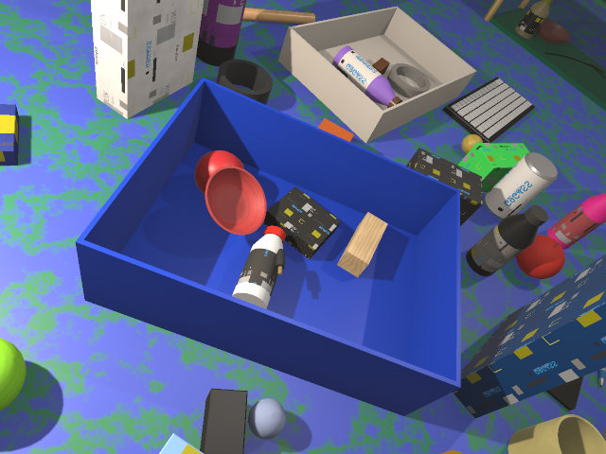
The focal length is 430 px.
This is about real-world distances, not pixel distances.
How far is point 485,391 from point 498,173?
436mm

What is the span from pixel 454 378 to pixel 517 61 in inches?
46.80

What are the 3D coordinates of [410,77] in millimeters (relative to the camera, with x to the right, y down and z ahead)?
(255, -355, 1015)

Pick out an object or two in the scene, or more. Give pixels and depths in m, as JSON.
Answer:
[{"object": "box", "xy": [302, 221], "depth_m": 0.617}, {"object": "ball", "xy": [267, 418], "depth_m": 0.440}]

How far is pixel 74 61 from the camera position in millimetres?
705

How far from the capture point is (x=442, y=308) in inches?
20.81

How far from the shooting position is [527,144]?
1021 millimetres

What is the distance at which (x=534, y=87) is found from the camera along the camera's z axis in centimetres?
122.7

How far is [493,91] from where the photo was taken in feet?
3.575

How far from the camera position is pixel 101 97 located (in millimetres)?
668

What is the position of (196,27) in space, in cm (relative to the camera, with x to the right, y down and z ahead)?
(-16.5, -31.1, 67.9)

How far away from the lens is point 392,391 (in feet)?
1.576

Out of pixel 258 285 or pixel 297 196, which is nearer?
pixel 258 285

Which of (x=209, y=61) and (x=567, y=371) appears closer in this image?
(x=567, y=371)

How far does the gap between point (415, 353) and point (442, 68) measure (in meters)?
0.759

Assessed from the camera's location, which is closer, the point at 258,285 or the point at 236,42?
the point at 258,285

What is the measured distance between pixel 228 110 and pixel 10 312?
0.361 metres

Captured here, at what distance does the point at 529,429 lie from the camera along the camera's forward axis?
20.95 inches
